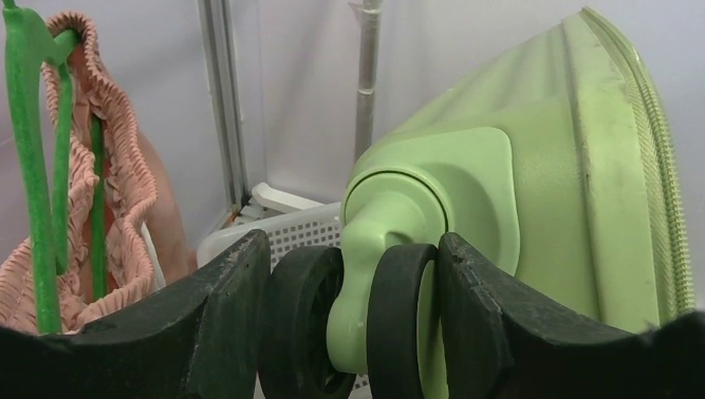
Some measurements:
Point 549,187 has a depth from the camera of 0.161 metres.
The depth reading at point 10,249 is 0.416 metres.
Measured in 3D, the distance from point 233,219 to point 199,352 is 0.717 metres.
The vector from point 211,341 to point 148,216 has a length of 0.214 metres.
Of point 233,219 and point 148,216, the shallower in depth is point 148,216.
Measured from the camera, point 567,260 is 0.159 metres away.
